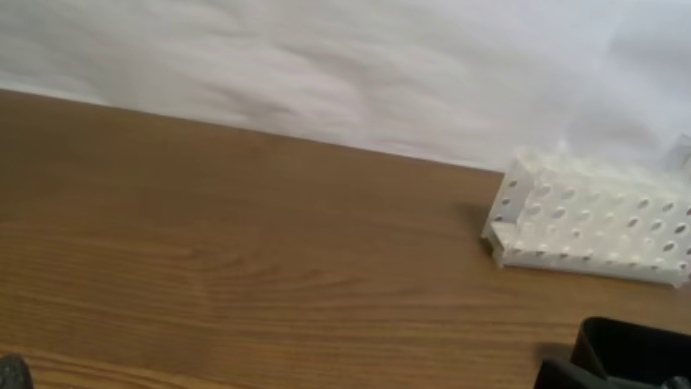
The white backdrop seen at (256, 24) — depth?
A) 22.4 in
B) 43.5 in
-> A) 22.4 in
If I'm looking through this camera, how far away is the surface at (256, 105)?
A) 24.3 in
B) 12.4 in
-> A) 24.3 in
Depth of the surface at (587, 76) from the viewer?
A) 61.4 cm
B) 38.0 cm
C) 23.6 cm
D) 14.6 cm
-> A) 61.4 cm
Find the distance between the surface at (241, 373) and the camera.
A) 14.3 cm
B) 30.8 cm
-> B) 30.8 cm
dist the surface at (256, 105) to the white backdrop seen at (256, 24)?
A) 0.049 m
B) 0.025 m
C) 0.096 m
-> C) 0.096 m
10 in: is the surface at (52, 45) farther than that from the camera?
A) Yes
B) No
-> A) Yes
